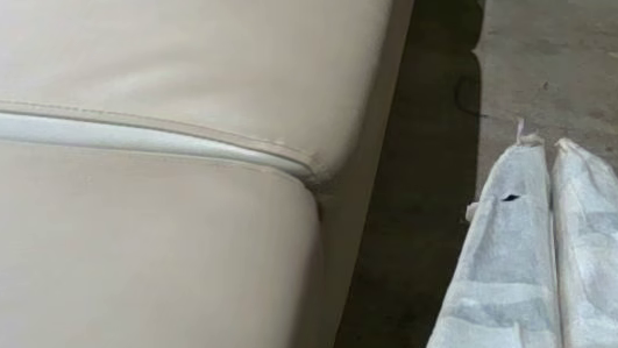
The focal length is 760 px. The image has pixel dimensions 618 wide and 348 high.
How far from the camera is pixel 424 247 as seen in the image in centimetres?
96.3

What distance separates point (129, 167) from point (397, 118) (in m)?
0.72

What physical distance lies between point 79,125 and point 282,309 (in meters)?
0.18

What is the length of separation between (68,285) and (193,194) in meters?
0.08

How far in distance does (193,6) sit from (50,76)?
0.11m

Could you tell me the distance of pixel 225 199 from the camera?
43.5 centimetres

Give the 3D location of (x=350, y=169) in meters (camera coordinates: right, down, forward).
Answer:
(0.029, -0.002, 0.497)

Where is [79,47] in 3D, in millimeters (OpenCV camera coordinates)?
(-144, -81, 536)

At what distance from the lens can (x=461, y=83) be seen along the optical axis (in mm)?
1196

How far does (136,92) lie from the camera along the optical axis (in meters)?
0.50

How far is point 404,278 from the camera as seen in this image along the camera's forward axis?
0.93m

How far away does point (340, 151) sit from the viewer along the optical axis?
48.3 cm

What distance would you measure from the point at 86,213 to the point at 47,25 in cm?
18.1

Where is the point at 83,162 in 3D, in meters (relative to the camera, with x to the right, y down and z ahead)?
(-0.123, -0.005, 0.461)

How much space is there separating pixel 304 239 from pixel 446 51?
899 millimetres

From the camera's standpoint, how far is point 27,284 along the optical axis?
0.40m

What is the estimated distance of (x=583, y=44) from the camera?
1.27 m

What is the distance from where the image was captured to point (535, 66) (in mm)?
1225
